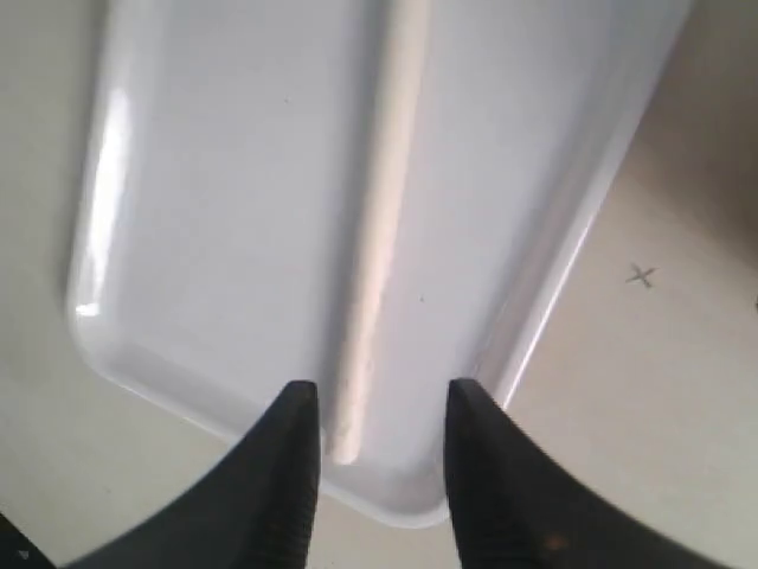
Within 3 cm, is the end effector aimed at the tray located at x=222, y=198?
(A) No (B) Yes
A
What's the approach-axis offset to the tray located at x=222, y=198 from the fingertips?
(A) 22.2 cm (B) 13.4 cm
B
